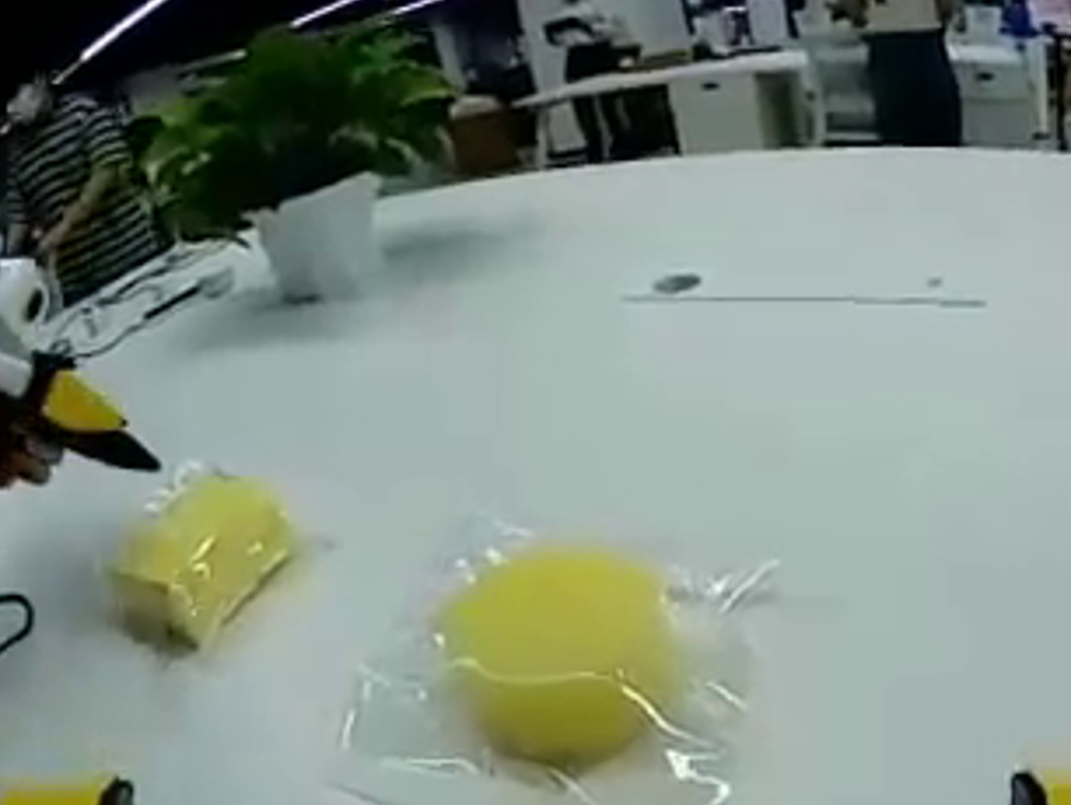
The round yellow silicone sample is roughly 7.5 cm across.
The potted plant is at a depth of 70.5 cm.
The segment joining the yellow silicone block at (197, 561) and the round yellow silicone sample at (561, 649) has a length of 20.3 cm.
